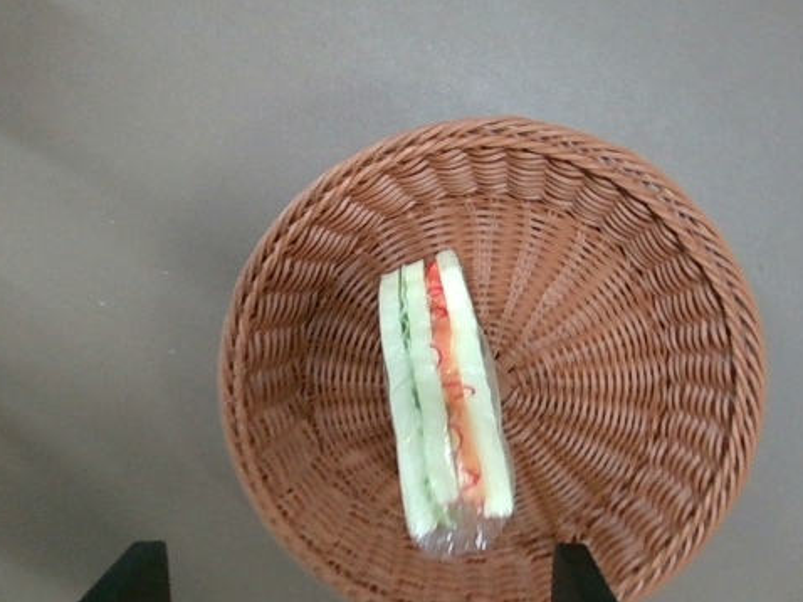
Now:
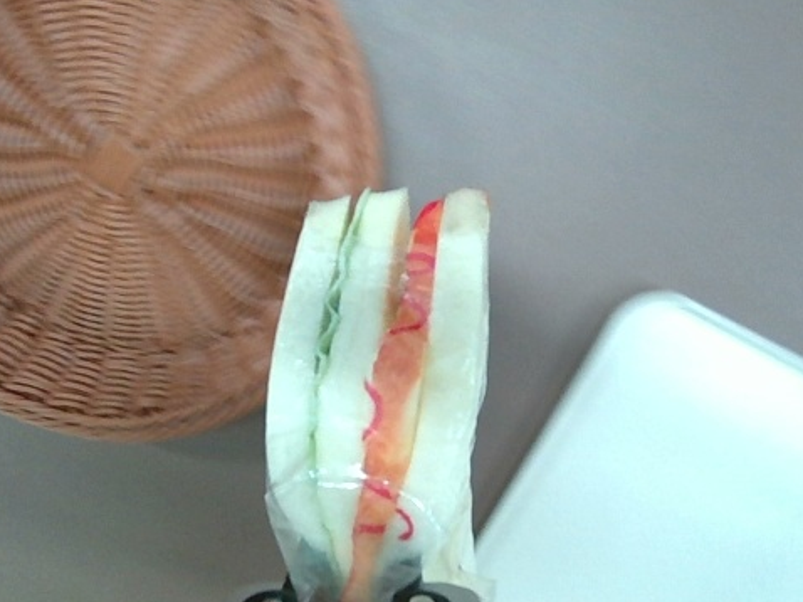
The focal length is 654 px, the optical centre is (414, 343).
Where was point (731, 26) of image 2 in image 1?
out of view
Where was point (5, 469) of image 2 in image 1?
out of view
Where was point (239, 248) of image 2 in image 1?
[577, 462]
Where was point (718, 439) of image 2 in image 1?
out of view
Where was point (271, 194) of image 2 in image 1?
[617, 419]
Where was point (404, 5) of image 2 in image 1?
[762, 265]
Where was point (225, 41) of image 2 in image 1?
[603, 286]
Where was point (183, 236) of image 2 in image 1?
[526, 447]
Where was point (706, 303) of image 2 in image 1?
out of view
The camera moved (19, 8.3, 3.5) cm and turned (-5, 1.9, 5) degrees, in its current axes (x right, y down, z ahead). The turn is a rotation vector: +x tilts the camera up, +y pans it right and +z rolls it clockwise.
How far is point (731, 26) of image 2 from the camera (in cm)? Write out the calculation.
Match in image 1: out of view, so can't triangulate
Depth ~ 34.5 cm
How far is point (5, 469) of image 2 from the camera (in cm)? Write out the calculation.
Match in image 1: out of view, so can't triangulate
Depth ~ 43.1 cm
